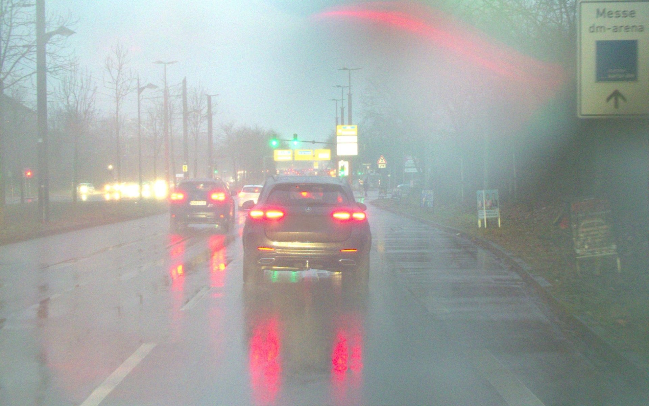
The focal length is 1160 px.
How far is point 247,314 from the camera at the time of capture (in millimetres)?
15907

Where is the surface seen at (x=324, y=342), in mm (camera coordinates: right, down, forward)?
(30, 1957, 15920)

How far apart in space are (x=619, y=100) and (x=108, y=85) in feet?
94.2

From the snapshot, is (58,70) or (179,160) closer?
(58,70)

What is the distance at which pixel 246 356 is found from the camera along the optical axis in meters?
15.9

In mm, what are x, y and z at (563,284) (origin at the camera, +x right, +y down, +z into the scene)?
(3474, 1219, 16678)

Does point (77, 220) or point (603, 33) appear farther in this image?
point (77, 220)

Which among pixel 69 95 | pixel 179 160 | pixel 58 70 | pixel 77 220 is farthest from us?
pixel 179 160

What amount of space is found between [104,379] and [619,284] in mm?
9619

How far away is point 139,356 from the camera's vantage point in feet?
32.8

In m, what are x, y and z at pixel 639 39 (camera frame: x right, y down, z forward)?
(4.51, -2.25, 16.48)

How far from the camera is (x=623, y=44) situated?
16.5m

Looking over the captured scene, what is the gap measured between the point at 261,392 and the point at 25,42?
62.8ft

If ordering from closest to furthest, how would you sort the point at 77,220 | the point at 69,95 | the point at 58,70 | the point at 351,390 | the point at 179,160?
the point at 351,390 → the point at 58,70 → the point at 77,220 → the point at 69,95 → the point at 179,160

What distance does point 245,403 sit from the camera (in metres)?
15.9

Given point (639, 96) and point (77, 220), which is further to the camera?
point (77, 220)

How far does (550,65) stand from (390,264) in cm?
378

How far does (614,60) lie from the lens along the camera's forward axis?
1650cm

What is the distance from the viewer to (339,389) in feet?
52.2

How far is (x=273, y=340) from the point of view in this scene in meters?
15.9

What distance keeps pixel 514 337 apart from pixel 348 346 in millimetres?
2477

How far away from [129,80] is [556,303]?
3723 cm

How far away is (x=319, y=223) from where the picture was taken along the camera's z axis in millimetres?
15980
